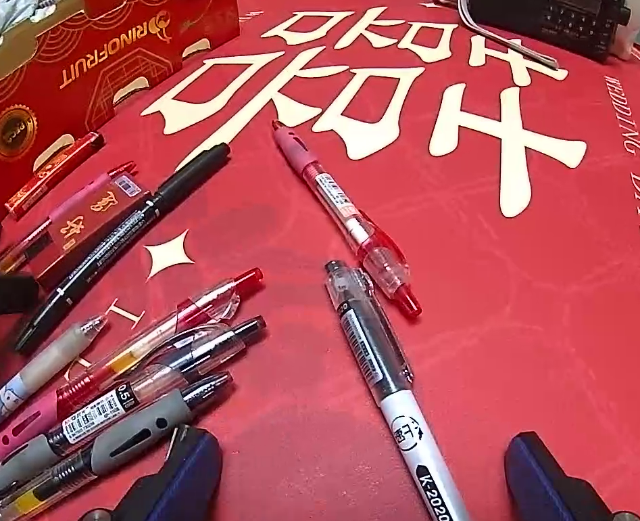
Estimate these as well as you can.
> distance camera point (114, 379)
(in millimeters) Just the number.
127
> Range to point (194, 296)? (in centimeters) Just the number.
14.4
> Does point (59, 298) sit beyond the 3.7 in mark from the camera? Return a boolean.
true
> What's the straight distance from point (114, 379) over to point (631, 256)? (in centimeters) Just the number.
22.0
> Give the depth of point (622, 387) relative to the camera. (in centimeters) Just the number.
11.4
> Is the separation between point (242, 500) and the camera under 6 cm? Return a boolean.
false
